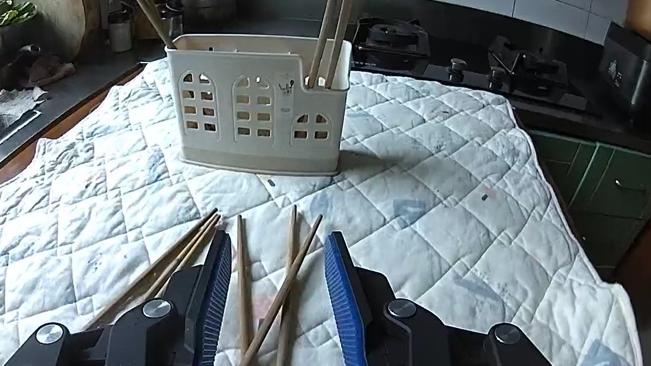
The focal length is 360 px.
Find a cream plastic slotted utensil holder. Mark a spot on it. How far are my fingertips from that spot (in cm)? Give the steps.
Where the fingertips would meet: pixel (276, 251), depth: about 12.9 cm
Cream plastic slotted utensil holder: pixel (244, 105), depth: about 37.4 cm
Ahead = object depth - fingertip depth = 37.4 - 12.9 = 24.5 cm
Right of the fingertips: about -3.1 cm
Down from the fingertips: about -8.4 cm
Total distance = sqrt(ahead^2 + right^2 + down^2) = sqrt(24.5^2 + (-3.1)^2 + (-8.4)^2) = 26.1 cm
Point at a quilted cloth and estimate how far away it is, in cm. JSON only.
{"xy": [439, 198], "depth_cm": 38.1}
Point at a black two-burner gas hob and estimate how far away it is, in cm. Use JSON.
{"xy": [394, 47], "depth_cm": 87.0}
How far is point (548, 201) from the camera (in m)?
0.359
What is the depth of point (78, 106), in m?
0.641
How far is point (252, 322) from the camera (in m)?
0.255
